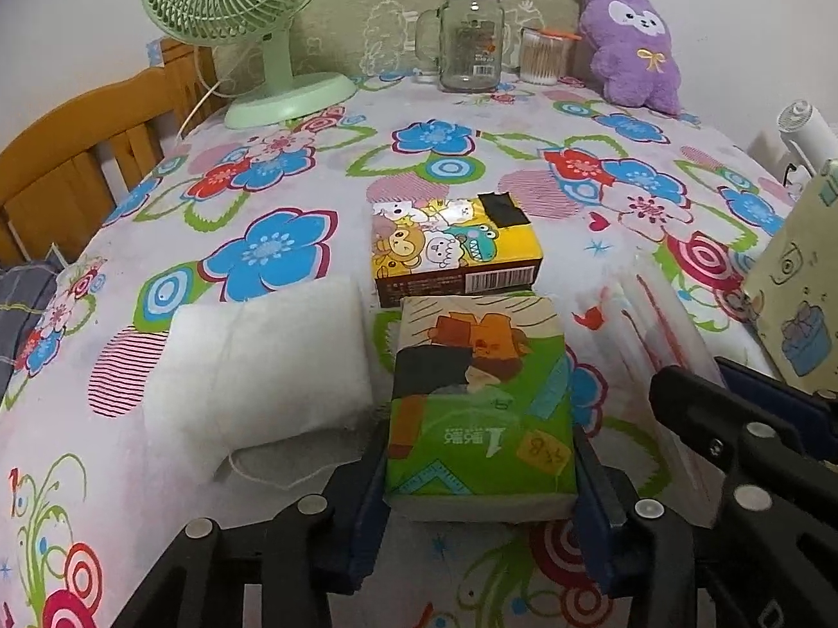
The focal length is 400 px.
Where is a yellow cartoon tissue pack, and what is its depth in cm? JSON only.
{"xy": [454, 246], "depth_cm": 16.4}
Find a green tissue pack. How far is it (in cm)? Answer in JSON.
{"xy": [480, 394], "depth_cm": 11.0}
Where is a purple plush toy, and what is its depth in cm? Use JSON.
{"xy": [634, 48], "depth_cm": 38.3}
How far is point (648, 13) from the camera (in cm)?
38.5
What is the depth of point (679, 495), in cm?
11.9
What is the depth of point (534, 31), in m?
0.40
